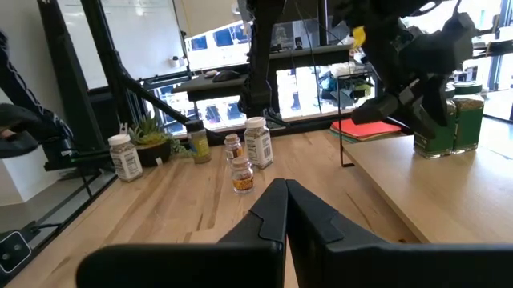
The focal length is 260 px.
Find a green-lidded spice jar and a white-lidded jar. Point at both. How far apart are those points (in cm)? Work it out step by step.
Green-lidded spice jar: pixel (196, 132), depth ≈ 64.3 cm
White-lidded jar: pixel (123, 151), depth ≈ 58.3 cm
Difference in the image plane ≈ 15.8 cm
Depth difference = 64.3 - 58.3 = 6.0 cm
Straight-line distance = sqrt(difference in the image plane^2 + depth difference^2) = sqrt(15.8^2 + 6.0^2) = 16.9 cm
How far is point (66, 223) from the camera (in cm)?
47.3
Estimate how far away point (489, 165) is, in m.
0.373
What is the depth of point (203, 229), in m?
0.400
